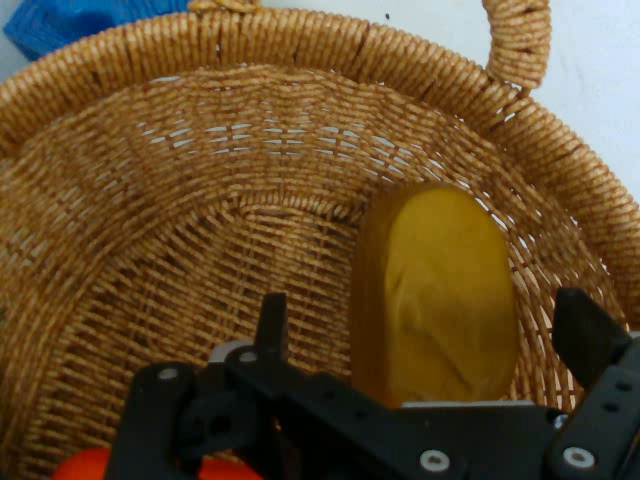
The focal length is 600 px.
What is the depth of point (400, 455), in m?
0.095
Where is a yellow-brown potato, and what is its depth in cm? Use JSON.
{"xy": [441, 289], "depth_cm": 19.2}
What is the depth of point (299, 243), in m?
0.247
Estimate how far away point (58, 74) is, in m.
0.188
